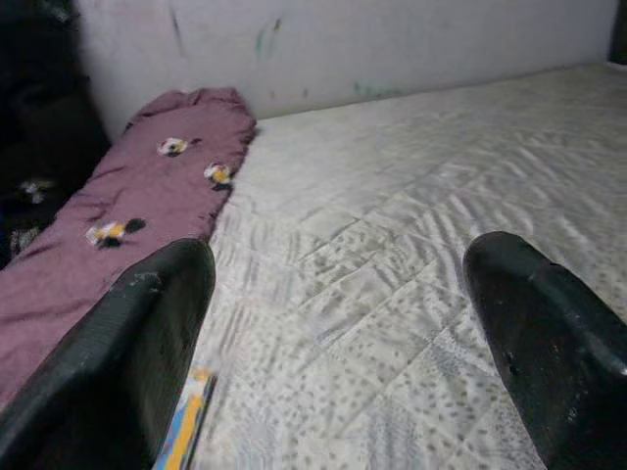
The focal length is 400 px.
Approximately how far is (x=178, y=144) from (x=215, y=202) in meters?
0.401

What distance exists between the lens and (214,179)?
98.7cm

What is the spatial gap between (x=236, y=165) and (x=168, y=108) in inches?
17.78

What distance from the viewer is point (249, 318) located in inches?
23.74

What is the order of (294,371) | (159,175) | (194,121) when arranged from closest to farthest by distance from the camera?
1. (294,371)
2. (159,175)
3. (194,121)

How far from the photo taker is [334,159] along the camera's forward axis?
1.028 meters

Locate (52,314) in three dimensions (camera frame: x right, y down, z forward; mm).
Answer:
(-432, 130, 650)

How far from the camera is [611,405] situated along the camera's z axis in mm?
57

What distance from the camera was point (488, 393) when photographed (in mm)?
437

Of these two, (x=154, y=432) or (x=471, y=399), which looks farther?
(x=471, y=399)

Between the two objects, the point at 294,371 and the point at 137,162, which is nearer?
the point at 294,371

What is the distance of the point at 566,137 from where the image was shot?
0.912 metres

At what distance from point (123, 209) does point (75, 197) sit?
21.2 cm

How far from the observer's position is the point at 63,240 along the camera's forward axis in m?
0.874

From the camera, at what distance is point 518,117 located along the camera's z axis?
1.052 metres

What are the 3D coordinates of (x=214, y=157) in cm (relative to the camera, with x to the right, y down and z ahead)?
(-28.0, -21.7, 109.6)

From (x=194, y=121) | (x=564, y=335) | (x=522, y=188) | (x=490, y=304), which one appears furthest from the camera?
(x=194, y=121)

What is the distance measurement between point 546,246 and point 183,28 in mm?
1253

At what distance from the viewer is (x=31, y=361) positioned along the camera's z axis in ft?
1.797

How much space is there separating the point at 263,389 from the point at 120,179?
0.827 meters

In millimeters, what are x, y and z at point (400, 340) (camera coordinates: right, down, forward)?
(110, 136, 518)

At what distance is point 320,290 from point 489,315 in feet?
1.783

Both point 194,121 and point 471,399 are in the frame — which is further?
point 194,121
